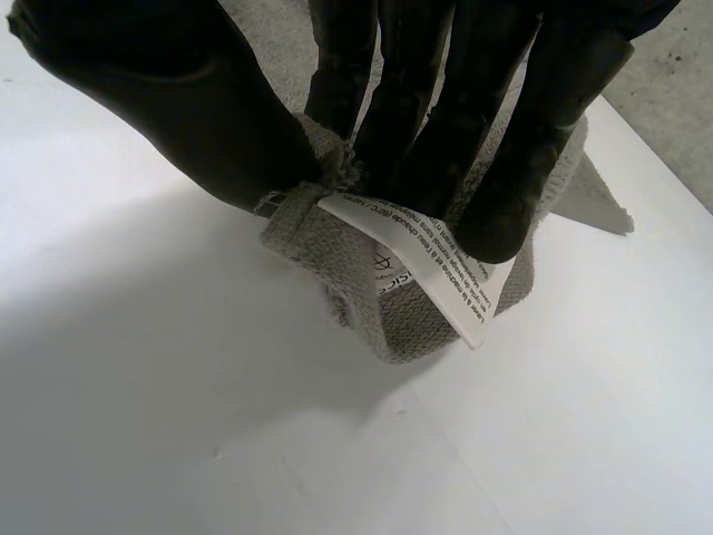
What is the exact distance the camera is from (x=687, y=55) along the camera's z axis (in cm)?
48.7

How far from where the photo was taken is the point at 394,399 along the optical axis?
0.496ft

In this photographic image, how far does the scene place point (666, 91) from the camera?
1.672 ft

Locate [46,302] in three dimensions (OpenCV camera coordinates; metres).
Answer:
(-0.080, 0.010, 0.114)

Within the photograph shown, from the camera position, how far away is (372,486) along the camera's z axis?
13.1cm

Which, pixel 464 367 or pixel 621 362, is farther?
pixel 621 362

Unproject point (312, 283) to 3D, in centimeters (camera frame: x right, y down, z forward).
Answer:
(-1.4, 0.7, 15.8)

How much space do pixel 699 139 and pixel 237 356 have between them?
0.599m

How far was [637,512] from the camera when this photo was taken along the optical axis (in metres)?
0.181

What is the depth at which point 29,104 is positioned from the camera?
142mm

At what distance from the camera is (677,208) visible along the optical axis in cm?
44.8

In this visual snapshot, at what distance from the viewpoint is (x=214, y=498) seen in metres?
0.109

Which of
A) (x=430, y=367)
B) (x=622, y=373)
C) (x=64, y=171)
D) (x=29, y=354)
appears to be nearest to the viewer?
(x=29, y=354)

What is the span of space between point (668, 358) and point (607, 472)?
116mm

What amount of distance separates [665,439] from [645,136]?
45.0 centimetres

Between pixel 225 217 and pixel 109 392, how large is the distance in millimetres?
68

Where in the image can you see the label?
[435,269]

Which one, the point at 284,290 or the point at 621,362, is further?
the point at 621,362
